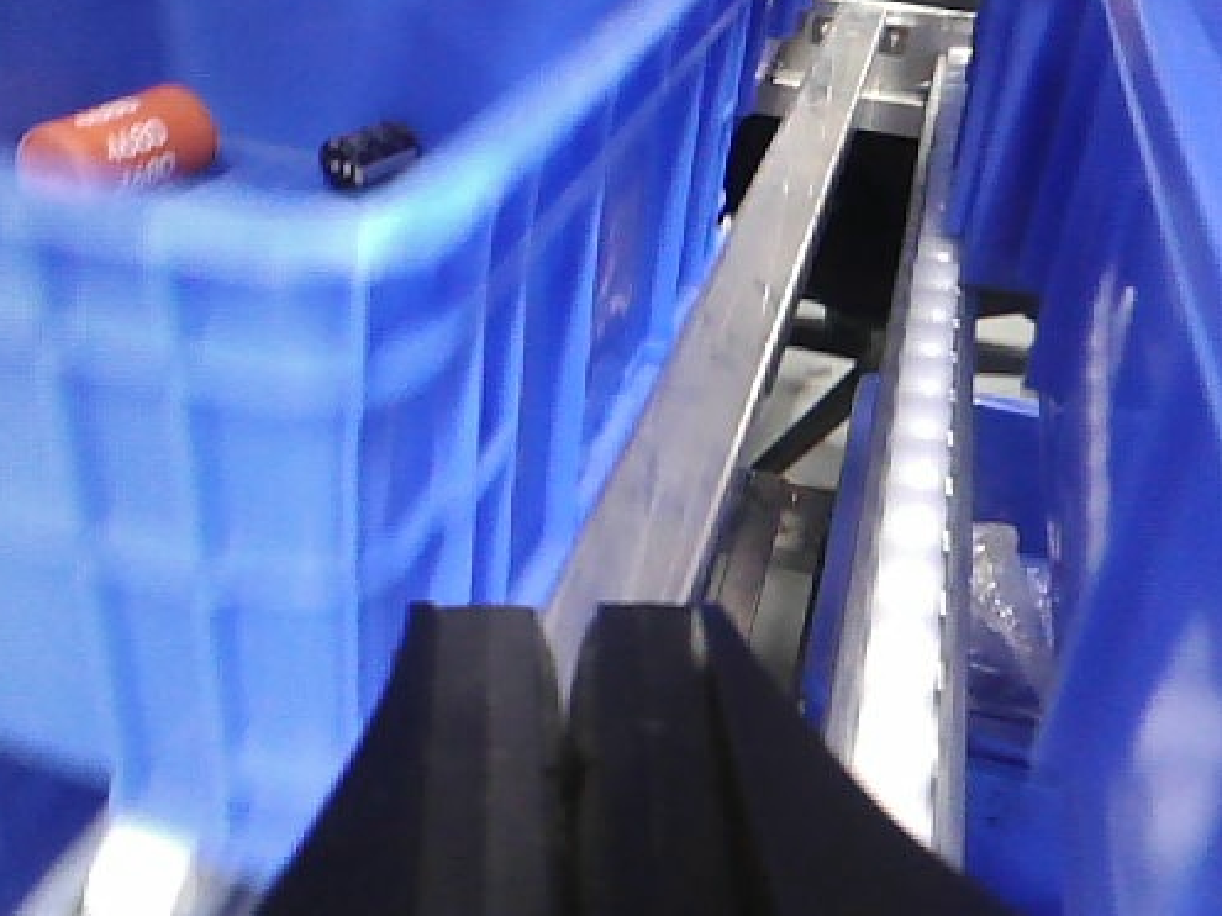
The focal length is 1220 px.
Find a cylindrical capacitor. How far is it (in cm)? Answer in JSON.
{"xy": [369, 151], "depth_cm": 58.3}
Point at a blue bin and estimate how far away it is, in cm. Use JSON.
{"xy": [517, 302], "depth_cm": 26.0}
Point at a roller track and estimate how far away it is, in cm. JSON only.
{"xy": [912, 527], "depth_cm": 41.5}
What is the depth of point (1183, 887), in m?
0.189
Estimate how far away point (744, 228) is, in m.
0.559
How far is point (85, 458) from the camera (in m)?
0.217
